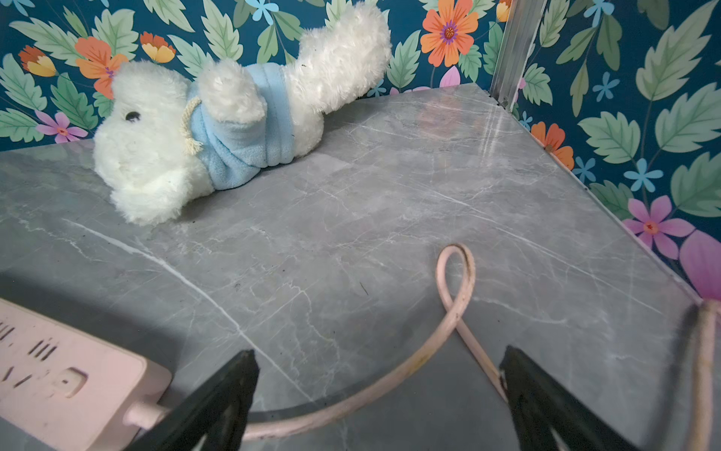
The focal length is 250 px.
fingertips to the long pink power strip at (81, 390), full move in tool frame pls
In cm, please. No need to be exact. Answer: left: 17, down: 6 and forward: 3
